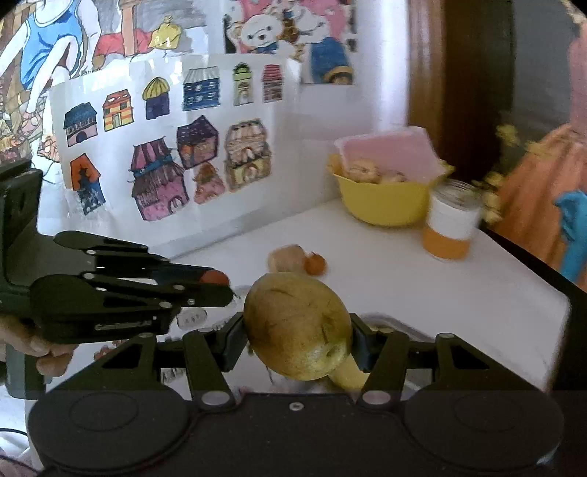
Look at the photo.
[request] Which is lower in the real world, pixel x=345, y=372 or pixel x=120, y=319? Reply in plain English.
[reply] Of pixel x=345, y=372 and pixel x=120, y=319, pixel x=345, y=372 is lower.
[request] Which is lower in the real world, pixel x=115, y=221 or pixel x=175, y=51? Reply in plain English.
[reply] The one that's lower is pixel x=115, y=221.
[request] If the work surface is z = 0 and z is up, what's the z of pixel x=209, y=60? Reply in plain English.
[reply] Relative to the work surface, the height of pixel x=209, y=60 is 28.1 centimetres.
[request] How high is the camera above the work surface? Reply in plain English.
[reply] The lens's height over the work surface is 24.0 centimetres.
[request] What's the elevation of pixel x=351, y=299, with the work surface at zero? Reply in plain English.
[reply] Relative to the work surface, the height of pixel x=351, y=299 is 0.0 centimetres.
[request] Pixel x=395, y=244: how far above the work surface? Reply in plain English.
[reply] Relative to the work surface, the height of pixel x=395, y=244 is 0.0 centimetres.
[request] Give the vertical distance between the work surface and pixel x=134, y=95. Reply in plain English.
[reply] Measured up from the work surface, pixel x=134, y=95 is at 25.4 centimetres.
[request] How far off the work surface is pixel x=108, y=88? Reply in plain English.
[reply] Measured up from the work surface, pixel x=108, y=88 is at 27.4 centimetres.
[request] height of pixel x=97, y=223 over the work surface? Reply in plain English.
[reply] Relative to the work surface, the height of pixel x=97, y=223 is 10.5 centimetres.
